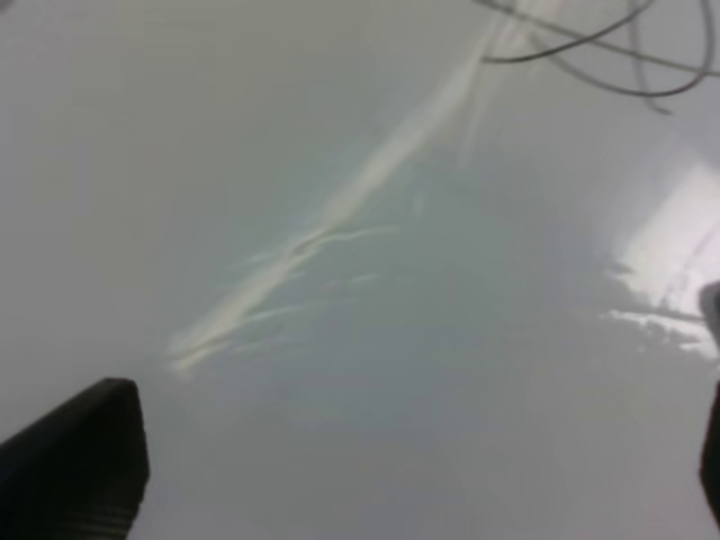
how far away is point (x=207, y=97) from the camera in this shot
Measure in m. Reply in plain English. 0.313 m.
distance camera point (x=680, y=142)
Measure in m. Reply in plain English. Roughly 0.320 m from the viewpoint.
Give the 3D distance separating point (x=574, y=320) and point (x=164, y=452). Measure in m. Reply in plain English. About 0.183 m apart.
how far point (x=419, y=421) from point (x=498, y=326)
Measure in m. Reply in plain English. Close to 0.054 m.
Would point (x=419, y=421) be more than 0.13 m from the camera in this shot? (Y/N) Y
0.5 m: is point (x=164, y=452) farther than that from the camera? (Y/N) N
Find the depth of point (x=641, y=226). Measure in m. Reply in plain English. Point (x=641, y=226) sits about 0.312 m away.
